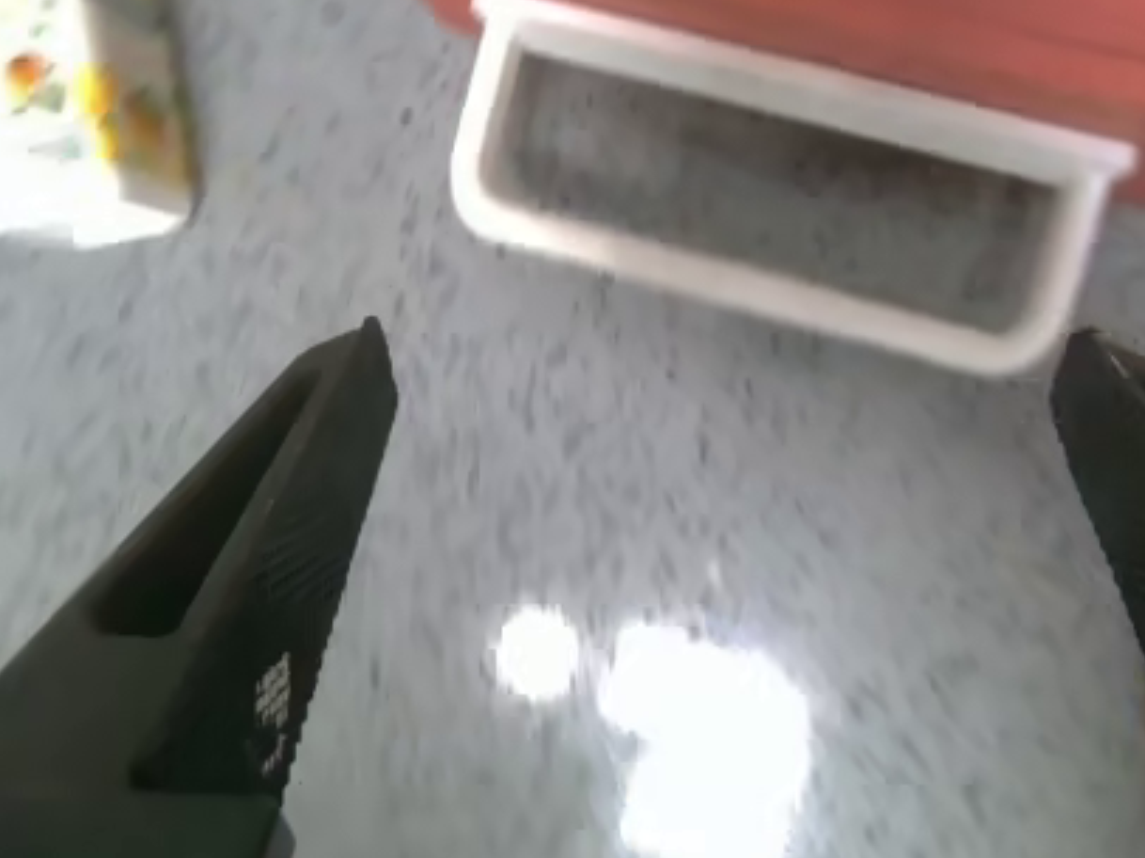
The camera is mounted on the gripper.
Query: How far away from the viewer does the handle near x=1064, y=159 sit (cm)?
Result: 20.0 cm
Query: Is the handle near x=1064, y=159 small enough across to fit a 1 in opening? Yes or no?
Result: no
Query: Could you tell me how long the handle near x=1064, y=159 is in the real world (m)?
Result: 0.149 m
